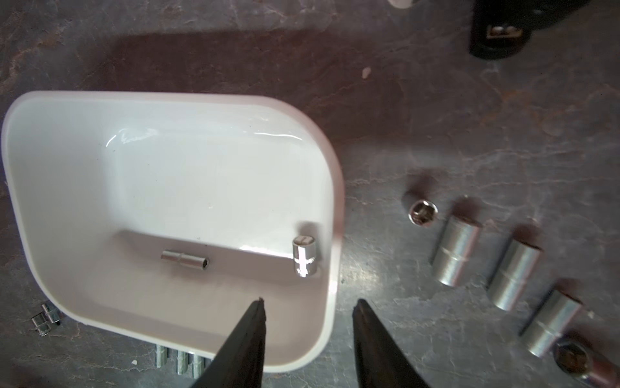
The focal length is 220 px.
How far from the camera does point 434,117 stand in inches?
6.10

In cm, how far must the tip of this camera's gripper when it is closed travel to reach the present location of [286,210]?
10.1

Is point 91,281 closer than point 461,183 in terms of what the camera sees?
No

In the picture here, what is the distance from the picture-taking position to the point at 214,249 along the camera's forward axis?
0.692ft

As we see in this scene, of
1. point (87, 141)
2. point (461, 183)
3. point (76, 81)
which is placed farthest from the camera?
point (76, 81)

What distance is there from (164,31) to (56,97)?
0.302 ft

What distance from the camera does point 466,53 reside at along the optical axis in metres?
0.144

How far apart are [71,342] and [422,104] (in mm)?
487

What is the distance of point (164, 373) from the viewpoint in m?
0.267

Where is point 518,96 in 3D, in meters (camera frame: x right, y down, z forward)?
(0.140, -0.058, 0.143)

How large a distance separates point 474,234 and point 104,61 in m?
0.333

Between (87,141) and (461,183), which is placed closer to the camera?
(461,183)

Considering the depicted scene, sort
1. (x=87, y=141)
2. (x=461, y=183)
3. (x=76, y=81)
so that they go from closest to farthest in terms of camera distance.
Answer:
(x=461, y=183) < (x=87, y=141) < (x=76, y=81)

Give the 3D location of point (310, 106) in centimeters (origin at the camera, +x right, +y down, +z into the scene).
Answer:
(0.4, -6.1, 17.0)

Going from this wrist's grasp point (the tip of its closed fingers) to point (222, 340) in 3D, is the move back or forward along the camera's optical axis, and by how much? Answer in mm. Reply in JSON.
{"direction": "forward", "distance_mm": 70}

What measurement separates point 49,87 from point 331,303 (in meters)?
0.325

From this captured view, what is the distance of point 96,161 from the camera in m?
0.198

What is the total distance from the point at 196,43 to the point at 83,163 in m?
0.139

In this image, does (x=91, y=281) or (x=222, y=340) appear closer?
(x=222, y=340)

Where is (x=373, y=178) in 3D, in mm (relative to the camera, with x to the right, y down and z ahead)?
(53, -9, 172)

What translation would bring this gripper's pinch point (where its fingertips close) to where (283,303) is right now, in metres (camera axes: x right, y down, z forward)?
(-0.021, 0.044, 0.102)

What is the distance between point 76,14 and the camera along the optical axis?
195 millimetres

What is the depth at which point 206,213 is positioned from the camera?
20.5cm

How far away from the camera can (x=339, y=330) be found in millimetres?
205

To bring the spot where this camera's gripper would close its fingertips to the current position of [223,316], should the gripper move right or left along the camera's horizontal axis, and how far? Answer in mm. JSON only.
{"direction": "left", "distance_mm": 72}

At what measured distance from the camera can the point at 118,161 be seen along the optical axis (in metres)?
0.210

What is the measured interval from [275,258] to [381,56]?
0.570ft
